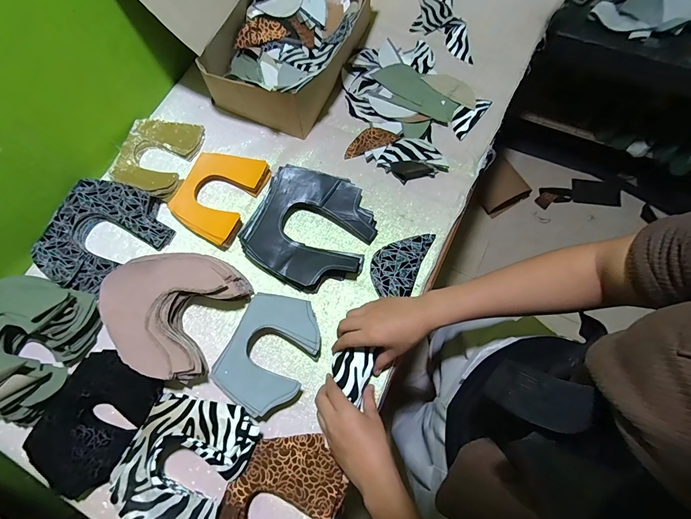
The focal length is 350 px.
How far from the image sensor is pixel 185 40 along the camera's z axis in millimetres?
525

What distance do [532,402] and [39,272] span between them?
0.666 metres

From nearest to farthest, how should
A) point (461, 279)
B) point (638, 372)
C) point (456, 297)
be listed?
point (638, 372) < point (456, 297) < point (461, 279)

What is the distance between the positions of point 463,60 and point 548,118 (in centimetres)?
64.4

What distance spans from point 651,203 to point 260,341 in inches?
57.03

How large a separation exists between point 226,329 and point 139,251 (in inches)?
7.97

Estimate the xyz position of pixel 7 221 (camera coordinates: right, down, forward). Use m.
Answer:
(-0.507, -0.057, 0.496)

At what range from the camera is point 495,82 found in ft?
2.110

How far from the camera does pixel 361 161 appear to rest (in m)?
0.608

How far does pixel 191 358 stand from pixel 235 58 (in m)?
0.546

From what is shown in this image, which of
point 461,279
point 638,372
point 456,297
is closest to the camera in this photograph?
point 638,372

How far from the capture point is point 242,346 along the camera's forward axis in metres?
0.484

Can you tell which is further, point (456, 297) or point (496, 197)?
point (496, 197)

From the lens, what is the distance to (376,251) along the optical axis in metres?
0.559

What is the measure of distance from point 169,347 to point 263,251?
0.604 feet

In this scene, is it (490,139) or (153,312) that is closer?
(153,312)

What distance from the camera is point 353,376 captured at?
473mm

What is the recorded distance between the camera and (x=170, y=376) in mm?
452

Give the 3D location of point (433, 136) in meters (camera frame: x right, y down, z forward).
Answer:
(0.152, -0.215, 0.617)

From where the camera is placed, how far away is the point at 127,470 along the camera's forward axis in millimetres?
418

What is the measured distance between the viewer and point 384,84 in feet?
2.127

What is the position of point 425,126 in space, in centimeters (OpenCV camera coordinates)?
(14.0, -23.4, 61.9)

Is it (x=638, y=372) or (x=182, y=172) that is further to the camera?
(x=182, y=172)
